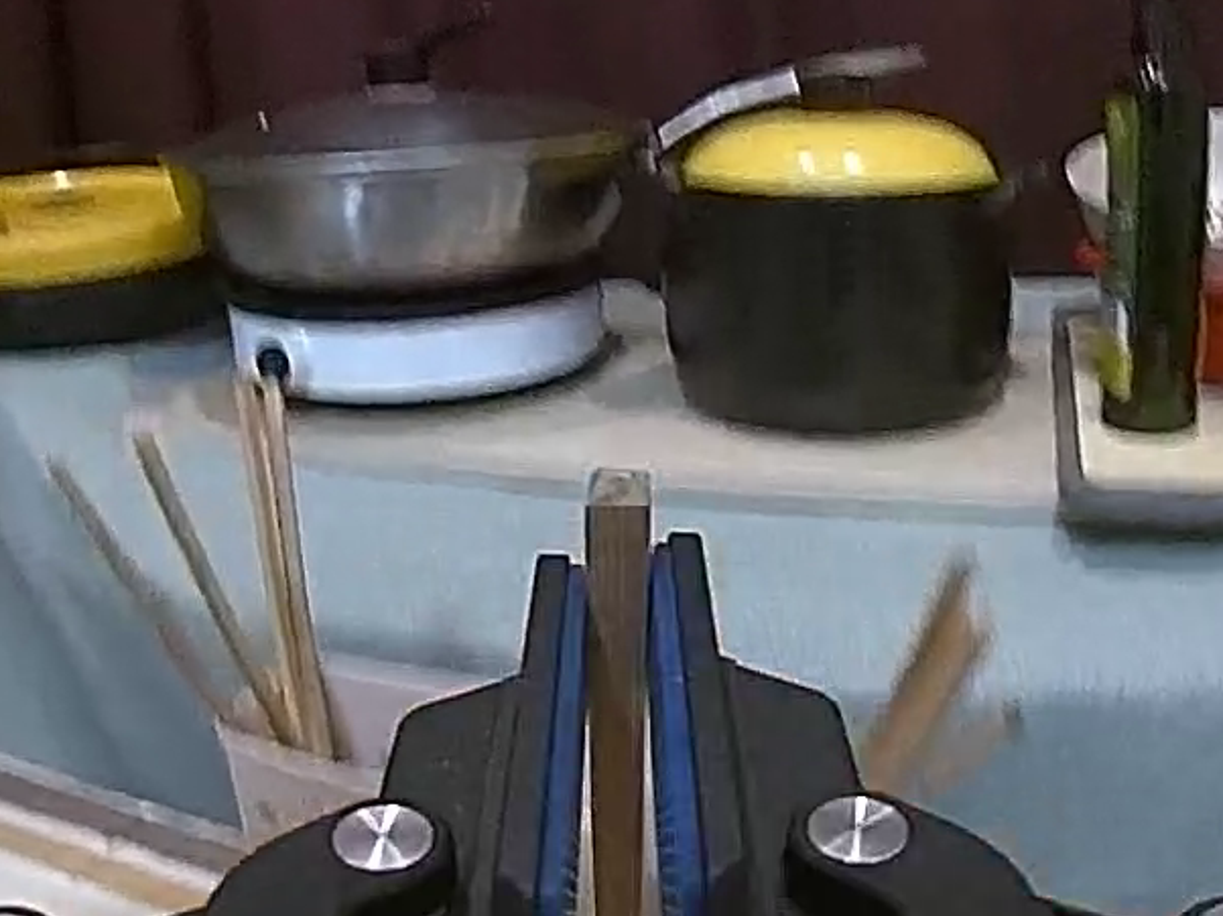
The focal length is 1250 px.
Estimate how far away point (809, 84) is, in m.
0.741
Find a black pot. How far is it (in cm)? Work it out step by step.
Position in the image: (840, 283)
Edge pixels: (665, 272), (1008, 272)
Apparent size = 1008 - 665 = 343 px
Real size: about 20.3 cm
Depth = focal length * real size / apparent size = 1250 * 20.3 / 343 = 74.0 cm
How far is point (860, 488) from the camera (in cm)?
63.7
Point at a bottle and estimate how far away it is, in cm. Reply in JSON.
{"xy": [1156, 110], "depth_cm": 59.7}
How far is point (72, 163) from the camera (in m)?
1.125
